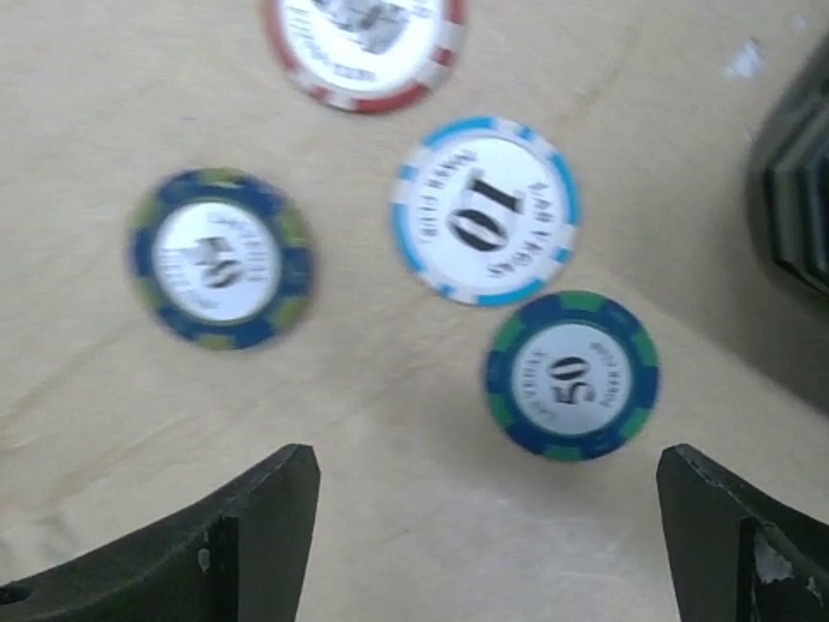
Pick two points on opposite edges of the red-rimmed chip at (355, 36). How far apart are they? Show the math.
Actual size ≈ 4.0 cm
Endpoints: (269, 36), (463, 36)
Apparent size = 463 - 269 = 194 px
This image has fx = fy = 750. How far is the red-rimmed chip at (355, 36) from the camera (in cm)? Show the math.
Depth = focal length · actual size / apparent size = 750 · 4.0 / 194 = 15.5 cm
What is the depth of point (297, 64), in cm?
15.5
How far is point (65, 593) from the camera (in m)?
0.075
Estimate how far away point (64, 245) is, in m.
0.169
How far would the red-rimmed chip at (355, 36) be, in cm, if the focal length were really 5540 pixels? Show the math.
Depth = focal length · actual size / apparent size = 5540 · 4.0 / 194 = 114.2 cm
